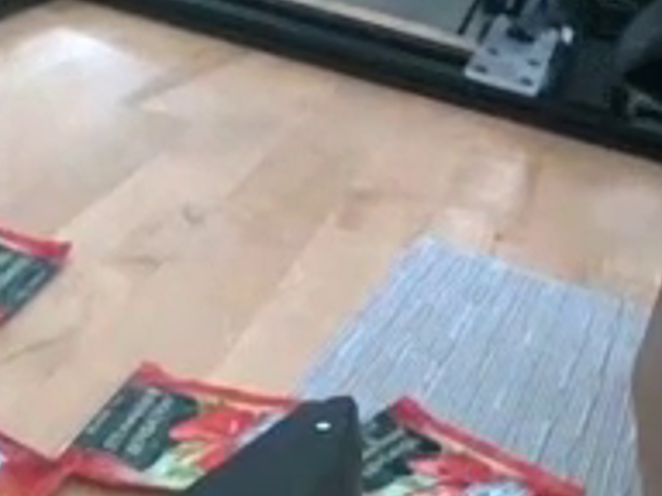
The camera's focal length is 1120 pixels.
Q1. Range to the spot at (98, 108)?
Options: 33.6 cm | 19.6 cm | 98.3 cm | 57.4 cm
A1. 57.4 cm

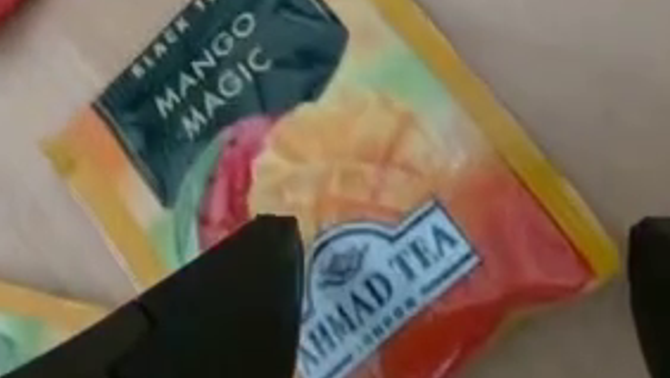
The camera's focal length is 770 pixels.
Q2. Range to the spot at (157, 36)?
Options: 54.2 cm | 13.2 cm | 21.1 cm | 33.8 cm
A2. 13.2 cm

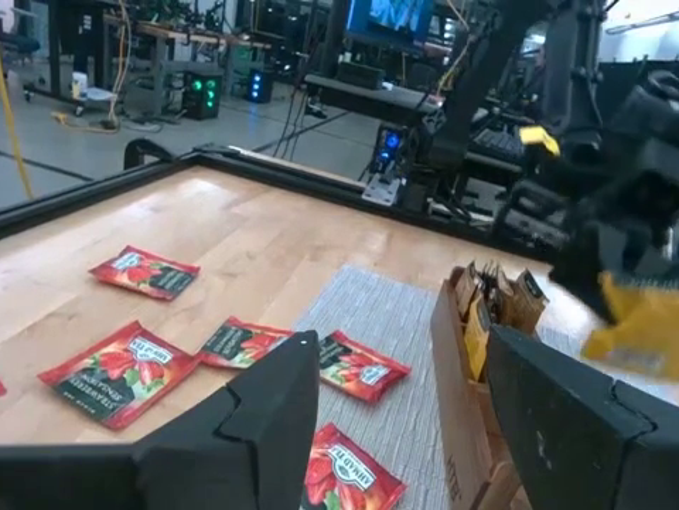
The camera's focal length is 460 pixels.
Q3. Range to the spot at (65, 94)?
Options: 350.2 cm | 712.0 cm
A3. 350.2 cm

